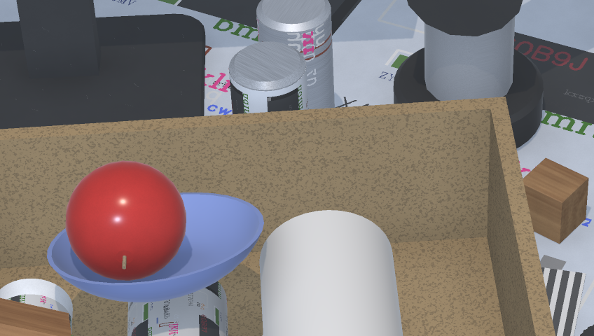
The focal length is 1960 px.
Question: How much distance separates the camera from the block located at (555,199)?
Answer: About 136 centimeters.

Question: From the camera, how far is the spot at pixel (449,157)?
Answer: About 133 centimeters.

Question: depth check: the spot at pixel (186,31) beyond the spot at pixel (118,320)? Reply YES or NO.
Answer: YES.

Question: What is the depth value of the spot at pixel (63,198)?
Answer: About 134 centimeters.

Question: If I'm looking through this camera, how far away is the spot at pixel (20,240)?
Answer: About 137 centimeters.

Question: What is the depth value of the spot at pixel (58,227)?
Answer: About 136 centimeters.

